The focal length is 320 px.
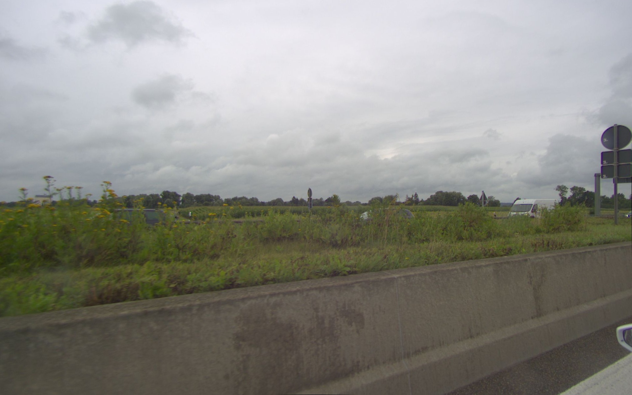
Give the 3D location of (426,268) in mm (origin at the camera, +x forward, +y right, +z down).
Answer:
(2743, 914, 561)

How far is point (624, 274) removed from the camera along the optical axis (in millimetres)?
4726

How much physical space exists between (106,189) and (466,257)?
3749 millimetres

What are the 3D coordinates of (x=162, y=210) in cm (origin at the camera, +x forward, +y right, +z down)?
(411, -197, 13)

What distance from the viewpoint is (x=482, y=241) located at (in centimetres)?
483

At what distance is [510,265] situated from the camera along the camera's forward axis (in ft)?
10.9

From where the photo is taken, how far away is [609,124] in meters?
10.3

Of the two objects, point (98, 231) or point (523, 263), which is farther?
point (523, 263)

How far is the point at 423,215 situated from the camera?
6112 mm

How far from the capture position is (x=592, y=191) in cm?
5513

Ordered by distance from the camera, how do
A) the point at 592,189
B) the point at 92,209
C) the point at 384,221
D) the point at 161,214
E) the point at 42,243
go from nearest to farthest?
the point at 42,243, the point at 92,209, the point at 161,214, the point at 384,221, the point at 592,189

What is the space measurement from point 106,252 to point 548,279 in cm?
463

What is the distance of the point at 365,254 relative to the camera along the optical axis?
3.04 meters

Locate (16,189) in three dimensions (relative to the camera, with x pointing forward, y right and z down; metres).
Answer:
(3.31, -3.08, -0.10)

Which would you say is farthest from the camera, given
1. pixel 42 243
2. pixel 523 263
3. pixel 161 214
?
pixel 161 214

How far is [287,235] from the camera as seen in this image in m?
4.50

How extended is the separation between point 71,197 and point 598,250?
6452 millimetres

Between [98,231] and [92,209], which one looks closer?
[98,231]

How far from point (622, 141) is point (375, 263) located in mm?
11807

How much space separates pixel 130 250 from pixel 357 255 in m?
2.42

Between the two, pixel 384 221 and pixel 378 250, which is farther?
pixel 384 221

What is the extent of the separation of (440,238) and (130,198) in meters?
4.52

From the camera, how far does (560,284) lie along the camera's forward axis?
12.4ft
